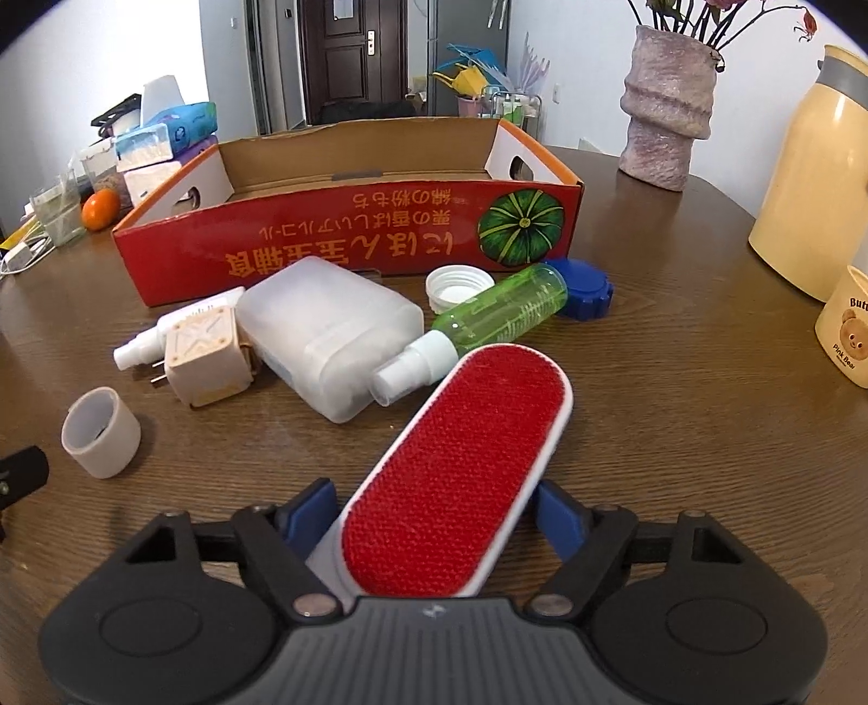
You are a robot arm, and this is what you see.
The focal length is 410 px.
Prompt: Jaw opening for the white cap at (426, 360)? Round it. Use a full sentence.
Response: Side to side, the width of the white cap at (426, 360) is about 2 centimeters.

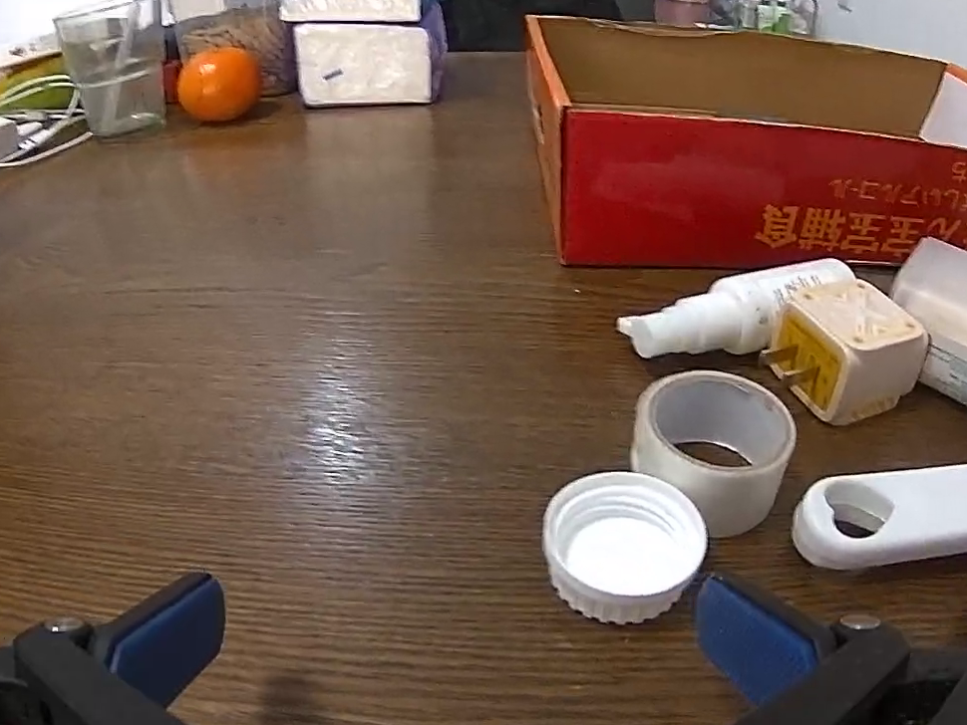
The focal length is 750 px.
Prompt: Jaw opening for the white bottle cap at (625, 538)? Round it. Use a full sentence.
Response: Side to side, the width of the white bottle cap at (625, 538) is about 4 centimeters.

